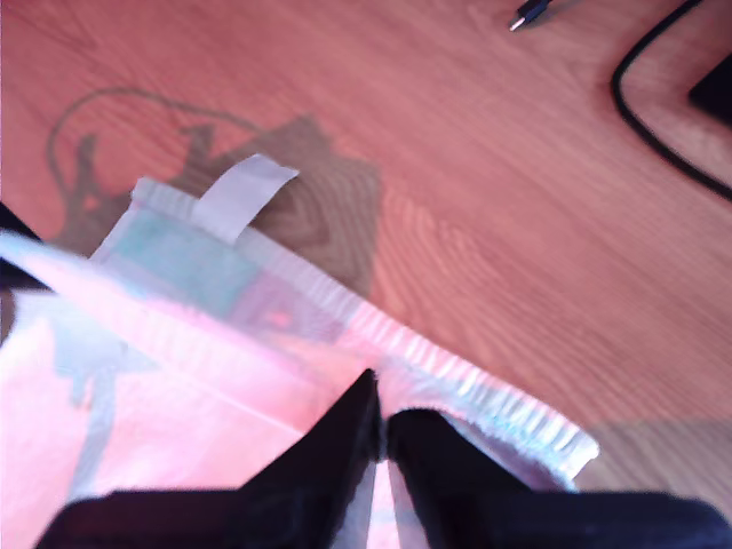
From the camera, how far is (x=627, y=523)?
0.173 ft

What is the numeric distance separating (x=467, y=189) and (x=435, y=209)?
0.058 ft

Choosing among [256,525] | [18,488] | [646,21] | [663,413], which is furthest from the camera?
[646,21]

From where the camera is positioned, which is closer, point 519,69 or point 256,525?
point 256,525

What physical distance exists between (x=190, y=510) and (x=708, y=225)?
22.7 centimetres

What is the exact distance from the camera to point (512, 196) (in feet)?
0.753

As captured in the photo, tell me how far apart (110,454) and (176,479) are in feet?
0.117

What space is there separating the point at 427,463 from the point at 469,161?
0.180 m

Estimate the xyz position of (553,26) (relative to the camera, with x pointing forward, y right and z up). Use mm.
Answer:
(268, 92, 129)

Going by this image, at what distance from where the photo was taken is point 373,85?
0.268m

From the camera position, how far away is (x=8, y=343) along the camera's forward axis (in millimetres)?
261

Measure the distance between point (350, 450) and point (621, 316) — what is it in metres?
0.150

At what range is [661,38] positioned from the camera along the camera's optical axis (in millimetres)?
257

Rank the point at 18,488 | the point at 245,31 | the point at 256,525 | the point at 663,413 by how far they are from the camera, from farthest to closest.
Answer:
the point at 245,31 > the point at 18,488 > the point at 663,413 > the point at 256,525

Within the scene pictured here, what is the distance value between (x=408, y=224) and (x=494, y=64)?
10.0 centimetres

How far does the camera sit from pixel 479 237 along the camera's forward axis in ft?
0.732

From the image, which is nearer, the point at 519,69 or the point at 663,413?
the point at 663,413

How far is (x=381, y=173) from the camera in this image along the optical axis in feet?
0.800

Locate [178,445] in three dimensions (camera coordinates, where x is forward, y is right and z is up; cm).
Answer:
(23.2, -8.7, -7.5)

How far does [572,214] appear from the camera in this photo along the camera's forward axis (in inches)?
8.72

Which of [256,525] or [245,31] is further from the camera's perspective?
[245,31]

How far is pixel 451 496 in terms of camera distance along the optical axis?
0.069m

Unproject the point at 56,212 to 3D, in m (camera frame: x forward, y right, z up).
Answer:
(0.264, -0.161, 0.033)
